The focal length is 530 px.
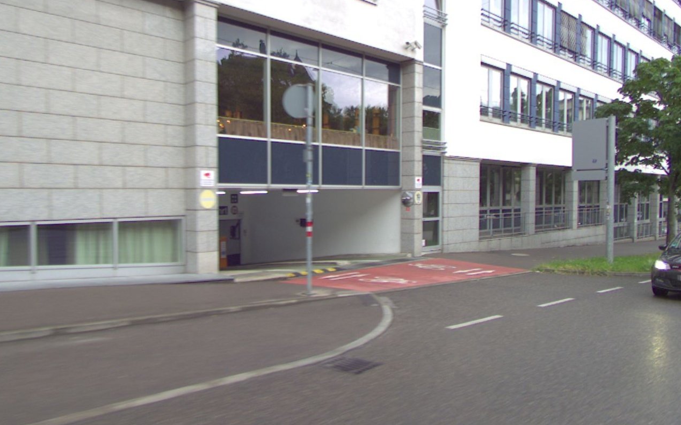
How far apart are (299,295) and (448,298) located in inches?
115

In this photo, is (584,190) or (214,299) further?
(584,190)

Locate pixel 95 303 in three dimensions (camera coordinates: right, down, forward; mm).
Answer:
(-3530, 1272, 7331)

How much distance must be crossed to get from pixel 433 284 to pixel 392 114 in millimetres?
8361

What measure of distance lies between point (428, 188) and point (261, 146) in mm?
7073

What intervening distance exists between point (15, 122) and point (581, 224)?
27781 mm

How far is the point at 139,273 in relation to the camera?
11.3 metres

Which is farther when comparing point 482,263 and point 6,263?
point 482,263

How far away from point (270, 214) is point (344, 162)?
786 centimetres

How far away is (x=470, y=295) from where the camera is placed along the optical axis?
35.2 ft

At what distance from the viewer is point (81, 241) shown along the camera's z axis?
10685 millimetres

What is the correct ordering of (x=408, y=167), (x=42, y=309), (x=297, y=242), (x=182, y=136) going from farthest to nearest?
(x=297, y=242) > (x=408, y=167) > (x=182, y=136) > (x=42, y=309)

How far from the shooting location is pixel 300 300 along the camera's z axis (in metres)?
8.97

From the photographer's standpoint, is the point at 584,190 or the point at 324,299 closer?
the point at 324,299

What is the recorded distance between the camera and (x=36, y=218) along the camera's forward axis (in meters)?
9.61

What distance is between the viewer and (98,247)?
1108cm

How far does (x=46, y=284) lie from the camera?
881 cm

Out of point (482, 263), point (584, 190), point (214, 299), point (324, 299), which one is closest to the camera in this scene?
point (214, 299)

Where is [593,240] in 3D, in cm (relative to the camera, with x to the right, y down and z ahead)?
(1321, 142, 2998)

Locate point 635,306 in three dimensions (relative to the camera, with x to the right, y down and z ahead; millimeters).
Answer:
(5042, 1572, 9884)

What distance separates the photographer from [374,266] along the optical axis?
1507 cm

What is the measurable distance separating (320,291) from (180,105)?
17.7ft

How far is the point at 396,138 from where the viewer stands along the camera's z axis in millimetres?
18378
